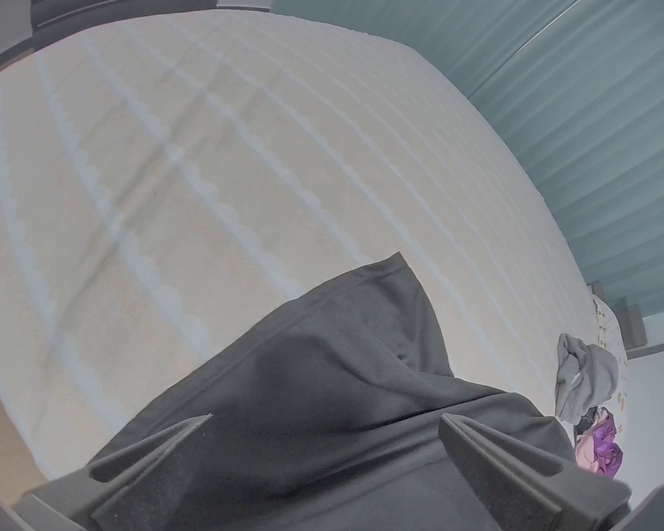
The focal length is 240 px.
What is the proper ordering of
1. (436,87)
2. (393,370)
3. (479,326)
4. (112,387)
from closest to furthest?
(112,387)
(393,370)
(479,326)
(436,87)

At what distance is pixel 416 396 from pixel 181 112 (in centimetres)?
35.7

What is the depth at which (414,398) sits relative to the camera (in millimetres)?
180

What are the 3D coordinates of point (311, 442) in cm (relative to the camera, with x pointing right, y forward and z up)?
(-1.3, 13.4, -11.5)

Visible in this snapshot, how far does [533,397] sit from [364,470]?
1.183ft

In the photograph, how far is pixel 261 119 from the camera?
0.834 ft

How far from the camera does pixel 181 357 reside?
0.445ft

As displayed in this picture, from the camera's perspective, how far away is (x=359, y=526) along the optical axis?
0.116 metres

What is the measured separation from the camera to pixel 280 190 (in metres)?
0.224

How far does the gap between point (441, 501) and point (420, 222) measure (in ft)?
1.043

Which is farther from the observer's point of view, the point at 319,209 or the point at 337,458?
the point at 319,209

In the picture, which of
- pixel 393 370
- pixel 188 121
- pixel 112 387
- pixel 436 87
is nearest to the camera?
pixel 112 387

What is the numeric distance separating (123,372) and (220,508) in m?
0.105

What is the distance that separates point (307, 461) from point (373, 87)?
57.6 centimetres

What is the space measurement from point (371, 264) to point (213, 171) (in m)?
0.165

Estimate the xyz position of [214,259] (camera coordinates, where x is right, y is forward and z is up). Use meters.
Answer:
(-0.087, 0.173, 0.006)

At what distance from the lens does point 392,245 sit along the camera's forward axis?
262 mm

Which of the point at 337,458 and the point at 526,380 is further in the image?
the point at 526,380

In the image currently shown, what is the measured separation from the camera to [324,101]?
326mm

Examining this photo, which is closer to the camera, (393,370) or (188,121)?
(393,370)

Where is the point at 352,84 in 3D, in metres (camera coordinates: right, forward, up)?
(0.038, 0.398, 0.333)

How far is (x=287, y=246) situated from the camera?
0.669 ft

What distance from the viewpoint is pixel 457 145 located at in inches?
19.83
